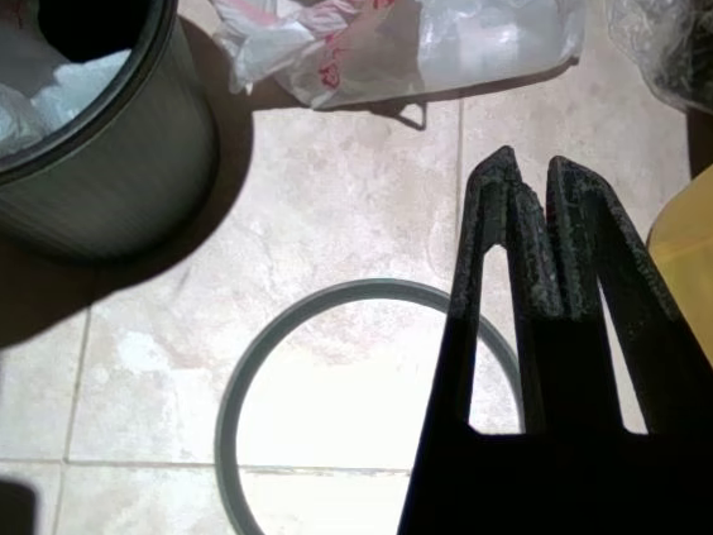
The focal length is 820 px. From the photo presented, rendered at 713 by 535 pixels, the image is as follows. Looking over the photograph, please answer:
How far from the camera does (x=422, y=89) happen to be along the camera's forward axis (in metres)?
0.72

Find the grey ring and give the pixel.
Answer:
(350, 438)

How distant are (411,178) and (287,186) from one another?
11.0cm

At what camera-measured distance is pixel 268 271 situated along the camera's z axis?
0.72 m

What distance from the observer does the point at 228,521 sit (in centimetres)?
66.8

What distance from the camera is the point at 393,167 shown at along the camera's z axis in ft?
2.40

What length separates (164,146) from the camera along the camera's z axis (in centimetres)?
57.9

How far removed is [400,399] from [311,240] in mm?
156

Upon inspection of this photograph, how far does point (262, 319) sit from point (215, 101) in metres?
0.21

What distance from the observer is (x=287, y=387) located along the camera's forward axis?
689mm

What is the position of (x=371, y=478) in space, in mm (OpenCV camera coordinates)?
(14, 169, 669)

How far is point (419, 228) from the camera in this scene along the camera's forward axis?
2.357 ft

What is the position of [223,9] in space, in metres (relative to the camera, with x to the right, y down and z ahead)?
(-0.117, -0.230, 0.733)

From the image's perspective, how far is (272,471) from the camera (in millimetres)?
674

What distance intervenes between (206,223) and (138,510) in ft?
0.78
